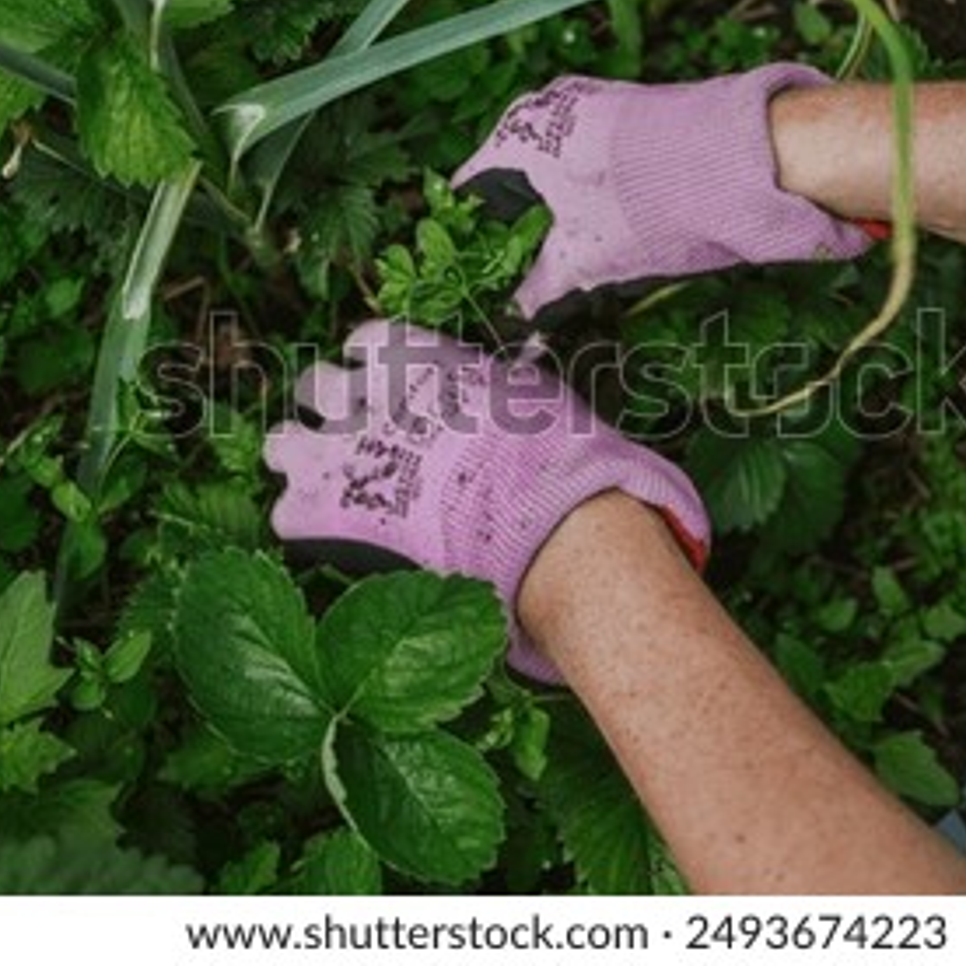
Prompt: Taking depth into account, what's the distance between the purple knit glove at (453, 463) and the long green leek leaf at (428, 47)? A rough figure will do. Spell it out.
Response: Nineteen centimetres.

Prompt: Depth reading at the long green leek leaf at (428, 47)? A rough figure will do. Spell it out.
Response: One hundred nine centimetres.

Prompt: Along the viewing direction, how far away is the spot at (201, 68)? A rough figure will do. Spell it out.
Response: One hundred eighteen centimetres.

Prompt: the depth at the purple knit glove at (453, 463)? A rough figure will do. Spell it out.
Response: One hundred nineteen centimetres.

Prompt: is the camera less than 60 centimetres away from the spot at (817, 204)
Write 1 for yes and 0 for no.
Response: 0

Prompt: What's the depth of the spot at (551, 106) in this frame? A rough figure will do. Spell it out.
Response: One hundred twenty-three centimetres.

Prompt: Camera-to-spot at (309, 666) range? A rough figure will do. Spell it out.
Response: One hundred eleven centimetres.

